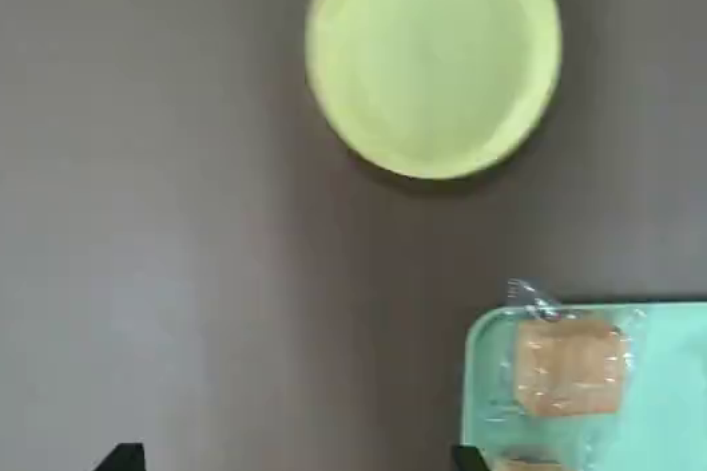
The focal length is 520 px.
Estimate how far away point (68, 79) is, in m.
0.370
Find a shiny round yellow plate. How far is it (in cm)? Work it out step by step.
Position in the image: (435, 50)
Opposite edges: (308, 67), (559, 67)
Apparent size = 559 − 308 = 251 px
Actual size ≈ 18.8 cm
Depth = focal length × actual size / apparent size = 520 × 18.8 / 251 = 38.9 cm
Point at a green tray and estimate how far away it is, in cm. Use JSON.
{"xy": [666, 463], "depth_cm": 47.9}
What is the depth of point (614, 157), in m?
0.419
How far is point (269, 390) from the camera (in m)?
0.429
